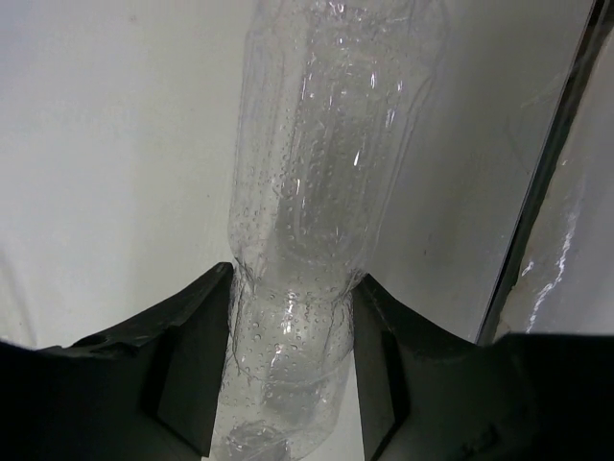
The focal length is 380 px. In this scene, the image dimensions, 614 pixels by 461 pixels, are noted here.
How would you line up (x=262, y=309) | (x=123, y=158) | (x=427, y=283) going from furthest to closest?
(x=123, y=158) → (x=427, y=283) → (x=262, y=309)

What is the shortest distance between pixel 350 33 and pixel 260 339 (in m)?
0.131

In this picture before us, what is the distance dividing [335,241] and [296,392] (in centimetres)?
6.6

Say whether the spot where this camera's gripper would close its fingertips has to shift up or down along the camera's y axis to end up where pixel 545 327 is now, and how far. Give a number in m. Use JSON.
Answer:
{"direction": "down", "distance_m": 0.025}

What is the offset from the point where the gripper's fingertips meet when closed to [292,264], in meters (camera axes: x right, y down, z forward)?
(0.000, -0.004, 0.007)

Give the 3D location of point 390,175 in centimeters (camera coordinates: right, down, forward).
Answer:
(3.8, -2.6, 16.8)

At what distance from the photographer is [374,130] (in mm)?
161

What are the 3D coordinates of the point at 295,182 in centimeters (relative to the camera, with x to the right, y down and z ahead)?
(-0.5, -2.2, 16.1)

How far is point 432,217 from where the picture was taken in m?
0.169

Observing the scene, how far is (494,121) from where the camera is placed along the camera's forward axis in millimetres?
156

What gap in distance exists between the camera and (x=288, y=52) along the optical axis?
0.161 m

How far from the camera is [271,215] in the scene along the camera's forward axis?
0.162 meters

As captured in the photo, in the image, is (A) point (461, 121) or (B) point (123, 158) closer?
(A) point (461, 121)

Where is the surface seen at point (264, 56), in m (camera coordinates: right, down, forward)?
(-0.019, -0.080, 0.168)

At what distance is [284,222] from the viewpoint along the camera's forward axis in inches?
6.27

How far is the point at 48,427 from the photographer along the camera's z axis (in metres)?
0.048

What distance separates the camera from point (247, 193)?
17.8 cm

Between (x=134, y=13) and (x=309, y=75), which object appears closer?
(x=309, y=75)

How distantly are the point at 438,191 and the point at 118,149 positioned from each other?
163mm

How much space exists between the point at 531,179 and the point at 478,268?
0.144ft

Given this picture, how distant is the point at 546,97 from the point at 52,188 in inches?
9.84

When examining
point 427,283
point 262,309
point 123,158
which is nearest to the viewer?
point 262,309

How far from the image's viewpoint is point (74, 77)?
0.195 m

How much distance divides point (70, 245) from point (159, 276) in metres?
0.059

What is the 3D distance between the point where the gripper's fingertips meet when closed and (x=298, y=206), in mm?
30

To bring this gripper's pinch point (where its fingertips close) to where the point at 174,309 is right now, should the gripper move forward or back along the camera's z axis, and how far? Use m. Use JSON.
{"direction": "back", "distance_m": 0.052}
